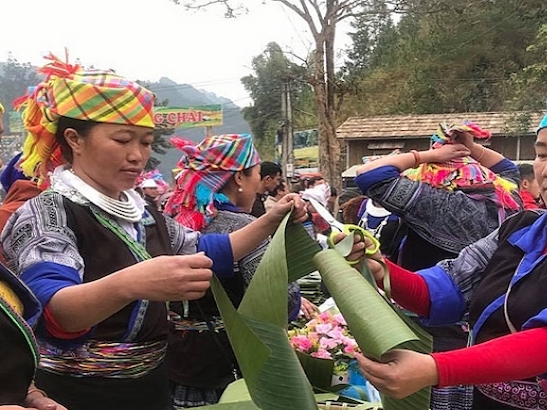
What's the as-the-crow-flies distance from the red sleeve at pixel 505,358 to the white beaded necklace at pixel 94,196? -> 0.81 metres
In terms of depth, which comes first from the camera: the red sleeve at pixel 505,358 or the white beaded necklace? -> the red sleeve
